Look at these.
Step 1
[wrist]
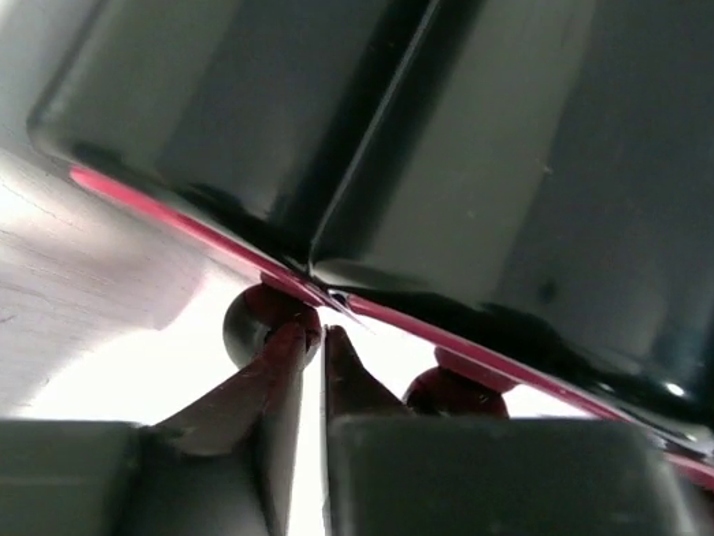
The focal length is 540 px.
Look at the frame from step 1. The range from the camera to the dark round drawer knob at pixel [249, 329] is fifteen centimetres.
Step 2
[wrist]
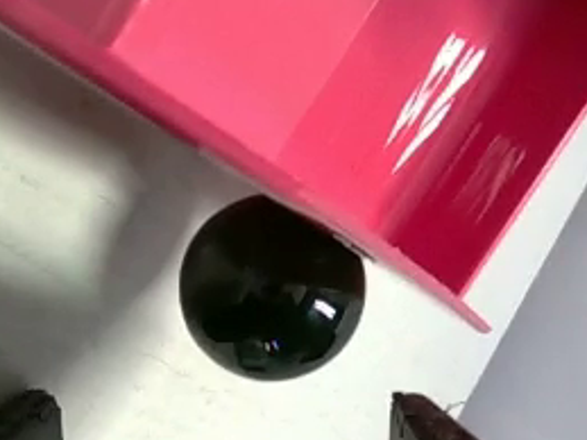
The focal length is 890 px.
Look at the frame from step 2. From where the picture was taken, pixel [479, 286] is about forty-eight centimetres away.
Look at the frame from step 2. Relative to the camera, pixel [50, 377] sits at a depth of fourteen centimetres.
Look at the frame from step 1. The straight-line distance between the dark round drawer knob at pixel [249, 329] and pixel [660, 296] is eleven centimetres.
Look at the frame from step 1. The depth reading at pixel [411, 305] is seven centimetres.
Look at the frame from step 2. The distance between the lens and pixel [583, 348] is seventy-three centimetres.
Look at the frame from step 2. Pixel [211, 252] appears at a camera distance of fourteen centimetres.
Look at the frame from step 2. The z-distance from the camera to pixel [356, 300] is fourteen centimetres.
